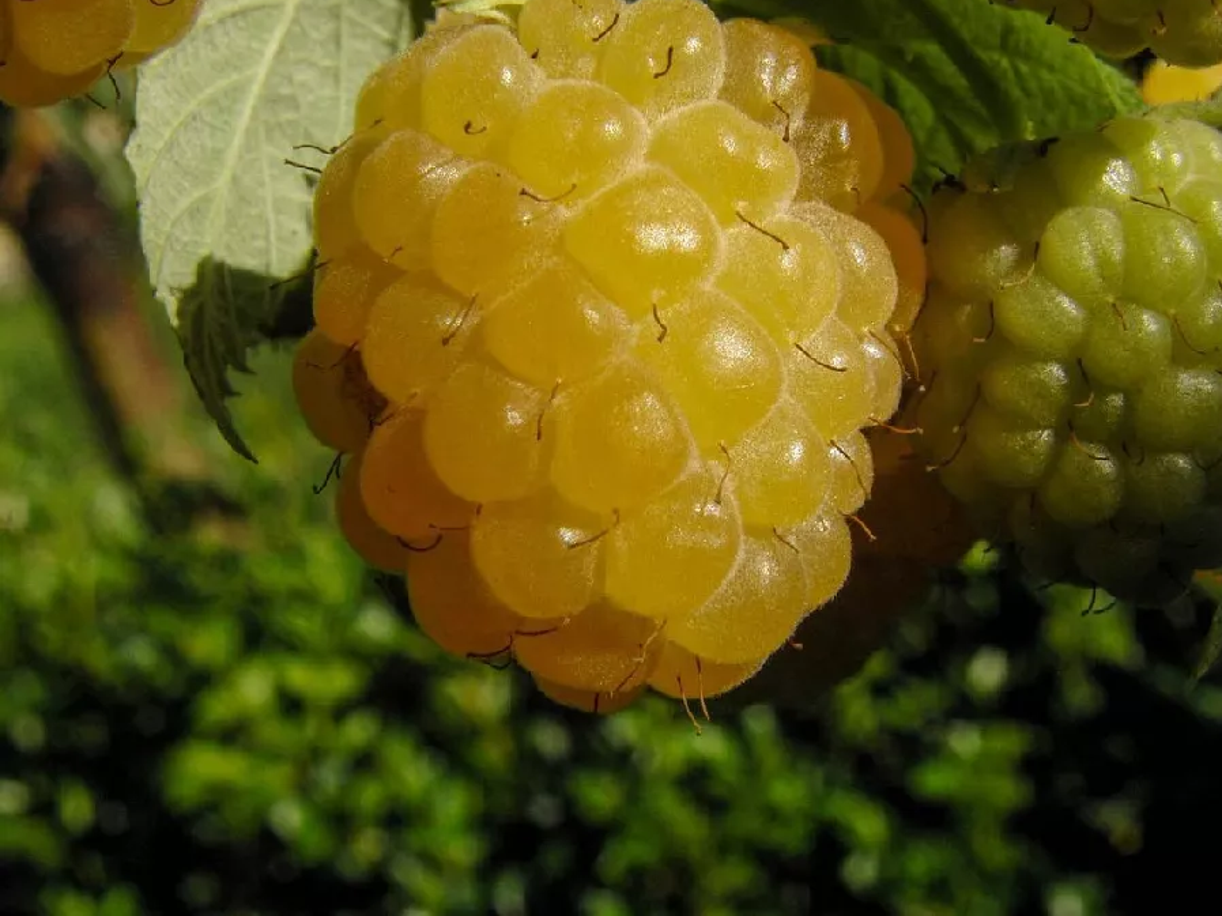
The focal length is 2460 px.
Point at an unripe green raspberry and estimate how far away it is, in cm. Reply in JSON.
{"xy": [1113, 353], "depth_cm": 7.7}
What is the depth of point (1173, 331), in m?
0.077
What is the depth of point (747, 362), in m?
0.069
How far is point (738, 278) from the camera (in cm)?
7.0
